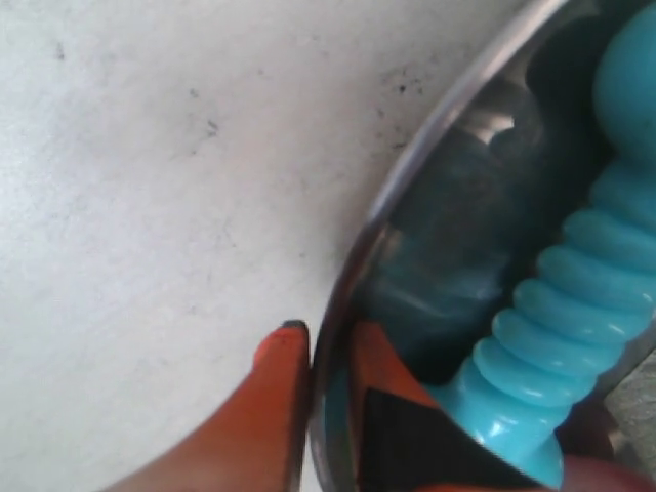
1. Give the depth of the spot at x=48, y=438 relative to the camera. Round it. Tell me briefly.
Approximately 6 in.
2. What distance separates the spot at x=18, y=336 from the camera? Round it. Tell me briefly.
Close to 5 in.
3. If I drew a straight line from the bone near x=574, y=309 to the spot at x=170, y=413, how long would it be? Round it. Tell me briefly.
Somewhere around 5 in.
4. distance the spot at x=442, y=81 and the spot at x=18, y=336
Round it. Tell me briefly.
Close to 5 in.
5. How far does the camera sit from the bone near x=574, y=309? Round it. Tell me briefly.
4 in from the camera.
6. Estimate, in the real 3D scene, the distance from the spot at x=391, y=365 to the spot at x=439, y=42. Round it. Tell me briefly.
Around 3 in, point to point.
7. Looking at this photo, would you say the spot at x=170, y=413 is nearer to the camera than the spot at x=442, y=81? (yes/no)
No.
